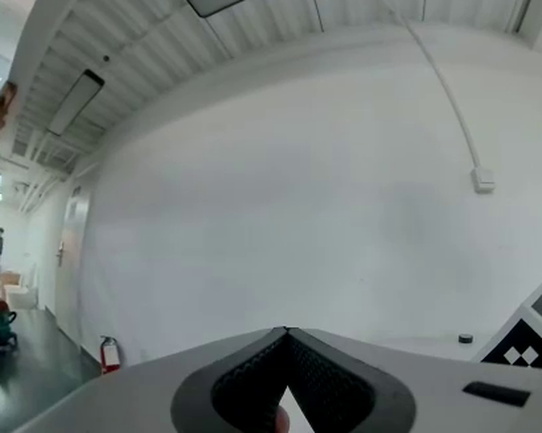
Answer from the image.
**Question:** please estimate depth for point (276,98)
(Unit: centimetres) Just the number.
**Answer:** 105.5

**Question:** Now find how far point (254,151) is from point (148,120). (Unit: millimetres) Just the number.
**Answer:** 1371

